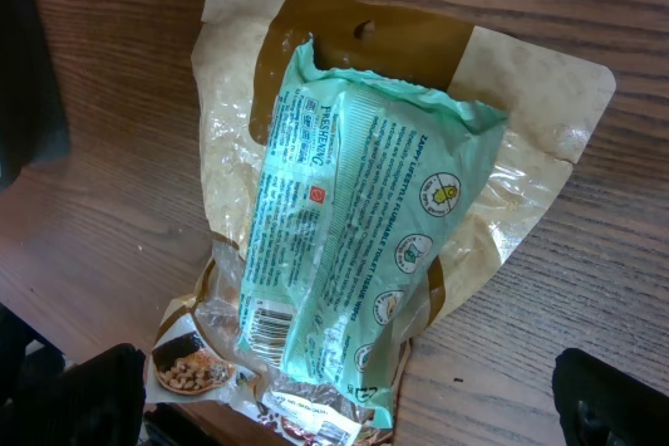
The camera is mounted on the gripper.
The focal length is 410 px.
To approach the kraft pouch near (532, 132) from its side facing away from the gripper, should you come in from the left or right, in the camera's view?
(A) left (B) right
B
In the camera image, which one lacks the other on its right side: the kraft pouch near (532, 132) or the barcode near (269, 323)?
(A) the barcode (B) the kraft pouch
B
